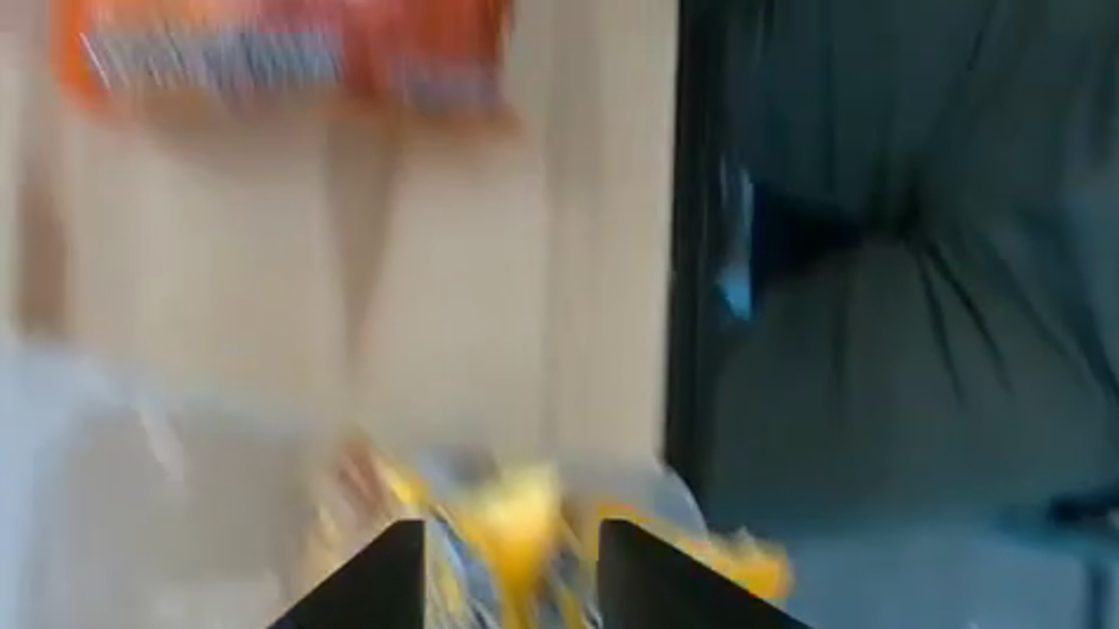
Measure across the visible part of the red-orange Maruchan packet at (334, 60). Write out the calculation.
Real size ≈ 13.4 cm
Endpoints: (57, 60), (500, 60)
Size in pixels = 500 - 57 = 443 px
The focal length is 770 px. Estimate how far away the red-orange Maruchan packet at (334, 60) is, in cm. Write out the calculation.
Depth = focal length * real size / size in pixels = 770 * 13.4 / 443 = 23.3 cm
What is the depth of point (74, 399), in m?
0.241
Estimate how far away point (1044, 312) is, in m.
0.493
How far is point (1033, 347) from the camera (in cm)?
49.7
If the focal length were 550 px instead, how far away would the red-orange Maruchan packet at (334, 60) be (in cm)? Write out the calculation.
Depth = focal length * real size / size in pixels = 550 * 13.4 / 443 = 16.6 cm
